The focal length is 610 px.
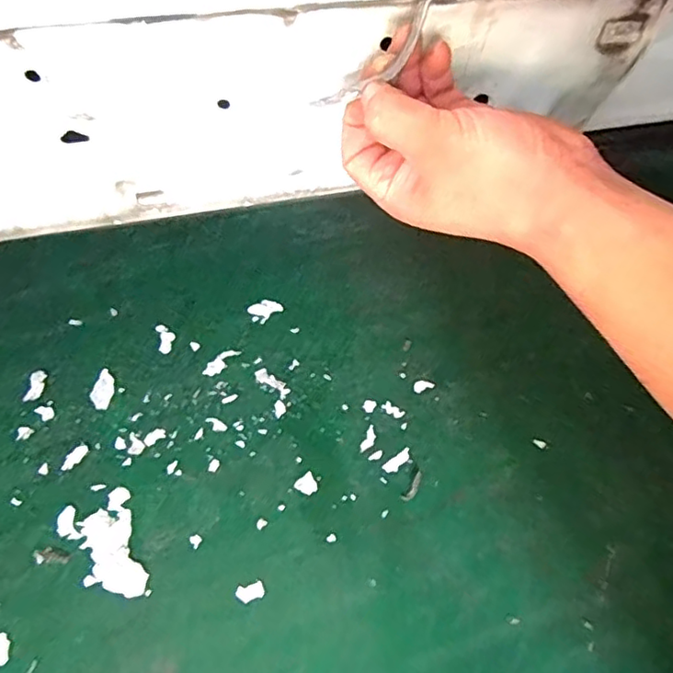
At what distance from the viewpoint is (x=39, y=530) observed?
0.649 metres

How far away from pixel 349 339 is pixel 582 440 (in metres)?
0.301

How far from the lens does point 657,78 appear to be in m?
0.474

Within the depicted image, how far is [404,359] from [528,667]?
353mm

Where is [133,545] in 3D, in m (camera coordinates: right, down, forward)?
(-0.211, 0.217, 0.633)

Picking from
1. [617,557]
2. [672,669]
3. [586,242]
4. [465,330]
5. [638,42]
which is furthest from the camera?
[465,330]

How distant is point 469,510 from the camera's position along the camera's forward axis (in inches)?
25.06

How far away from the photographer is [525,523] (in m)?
0.625

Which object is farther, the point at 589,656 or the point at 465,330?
the point at 465,330

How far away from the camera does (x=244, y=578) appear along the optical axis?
60.7cm

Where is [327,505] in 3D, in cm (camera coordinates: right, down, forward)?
(-0.9, 17.9, 64.7)

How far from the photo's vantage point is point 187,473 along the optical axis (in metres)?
0.681

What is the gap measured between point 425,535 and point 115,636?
31.4 centimetres

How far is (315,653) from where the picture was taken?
55.8 centimetres

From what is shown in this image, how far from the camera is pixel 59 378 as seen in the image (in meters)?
0.776

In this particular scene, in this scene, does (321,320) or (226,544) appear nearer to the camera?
(226,544)

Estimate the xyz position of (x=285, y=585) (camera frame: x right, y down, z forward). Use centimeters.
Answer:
(-5.0, 24.5, 59.9)

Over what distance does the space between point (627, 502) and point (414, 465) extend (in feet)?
0.723

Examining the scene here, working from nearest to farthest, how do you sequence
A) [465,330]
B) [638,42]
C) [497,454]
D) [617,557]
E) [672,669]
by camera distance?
[638,42] → [672,669] → [617,557] → [497,454] → [465,330]

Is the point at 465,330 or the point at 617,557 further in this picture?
the point at 465,330

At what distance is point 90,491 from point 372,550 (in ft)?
1.043

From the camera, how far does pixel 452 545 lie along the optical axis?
615 millimetres

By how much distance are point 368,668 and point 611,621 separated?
229mm
